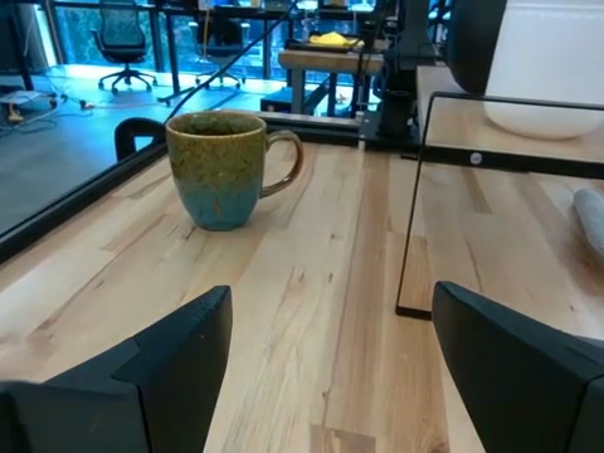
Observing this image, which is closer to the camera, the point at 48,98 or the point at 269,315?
the point at 269,315

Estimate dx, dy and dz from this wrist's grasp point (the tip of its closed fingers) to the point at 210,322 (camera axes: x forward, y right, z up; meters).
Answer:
(-0.024, -0.027, 0.000)

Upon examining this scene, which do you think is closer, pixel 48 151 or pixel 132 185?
pixel 132 185

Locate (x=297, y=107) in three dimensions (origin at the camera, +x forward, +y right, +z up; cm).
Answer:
(203.7, -2.4, 59.2)

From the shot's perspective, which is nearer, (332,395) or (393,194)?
(332,395)

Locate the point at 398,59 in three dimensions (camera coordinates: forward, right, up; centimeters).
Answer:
(64.7, 15.2, 26.3)

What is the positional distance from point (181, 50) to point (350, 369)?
15.529ft

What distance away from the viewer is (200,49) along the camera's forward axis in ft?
13.960

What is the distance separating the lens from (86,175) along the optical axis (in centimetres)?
266.9

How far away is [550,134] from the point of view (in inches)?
11.98

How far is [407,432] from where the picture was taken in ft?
0.838

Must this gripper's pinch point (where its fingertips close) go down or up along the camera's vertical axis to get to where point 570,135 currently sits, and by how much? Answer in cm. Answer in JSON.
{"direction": "up", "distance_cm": 8.8}

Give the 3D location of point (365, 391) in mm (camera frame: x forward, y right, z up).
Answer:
(281, 44, -114)

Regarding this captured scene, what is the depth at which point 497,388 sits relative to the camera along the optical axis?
0.079 m

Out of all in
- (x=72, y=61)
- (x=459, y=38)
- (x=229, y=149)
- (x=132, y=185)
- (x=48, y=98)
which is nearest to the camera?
(x=229, y=149)

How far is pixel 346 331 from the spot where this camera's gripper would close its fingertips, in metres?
0.232

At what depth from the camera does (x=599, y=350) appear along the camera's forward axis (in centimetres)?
6.8

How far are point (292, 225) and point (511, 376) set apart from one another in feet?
1.350

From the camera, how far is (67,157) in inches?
115.32

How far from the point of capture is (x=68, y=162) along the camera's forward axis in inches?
112.53

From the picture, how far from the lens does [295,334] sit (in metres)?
0.326

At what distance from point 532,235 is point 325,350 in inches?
12.70

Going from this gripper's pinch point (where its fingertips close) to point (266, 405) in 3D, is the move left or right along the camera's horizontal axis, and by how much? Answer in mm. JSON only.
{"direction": "left", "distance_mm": 31}

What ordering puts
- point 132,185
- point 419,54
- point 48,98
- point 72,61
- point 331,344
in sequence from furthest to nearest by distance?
1. point 72,61
2. point 48,98
3. point 419,54
4. point 132,185
5. point 331,344

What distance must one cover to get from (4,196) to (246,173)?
2.607 m

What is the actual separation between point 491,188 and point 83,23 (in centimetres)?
521.6

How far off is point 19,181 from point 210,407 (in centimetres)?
306.8
